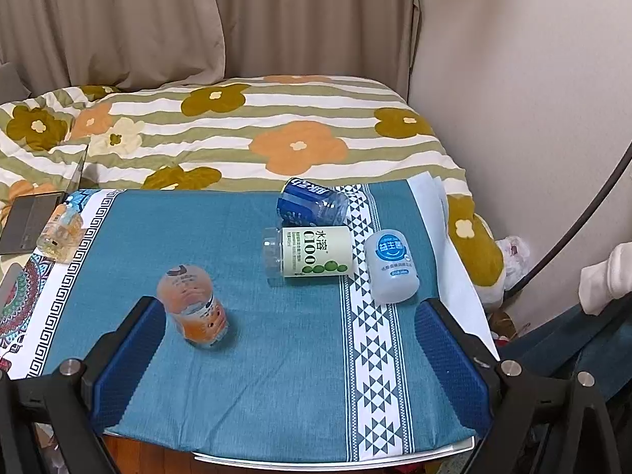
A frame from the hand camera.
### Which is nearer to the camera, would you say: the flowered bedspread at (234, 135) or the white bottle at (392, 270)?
Between the white bottle at (392, 270) and the flowered bedspread, the nearer to the camera turns out to be the white bottle.

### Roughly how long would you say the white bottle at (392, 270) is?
From one end to the other, the white bottle at (392, 270) is roughly 91 mm.

